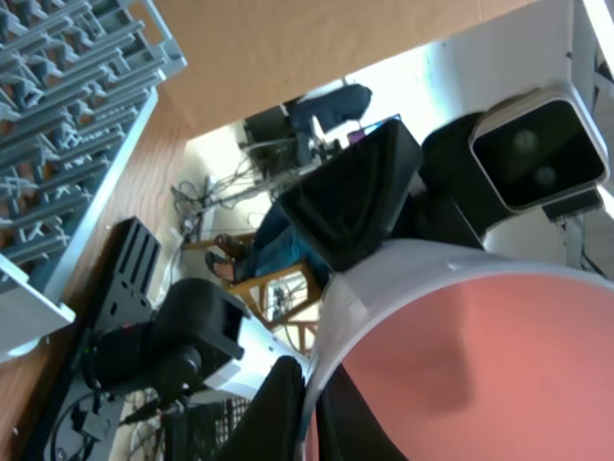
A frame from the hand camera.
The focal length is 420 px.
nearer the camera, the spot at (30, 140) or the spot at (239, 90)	the spot at (30, 140)
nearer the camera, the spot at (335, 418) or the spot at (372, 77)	the spot at (335, 418)
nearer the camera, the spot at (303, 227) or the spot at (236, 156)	the spot at (303, 227)
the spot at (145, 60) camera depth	61 cm
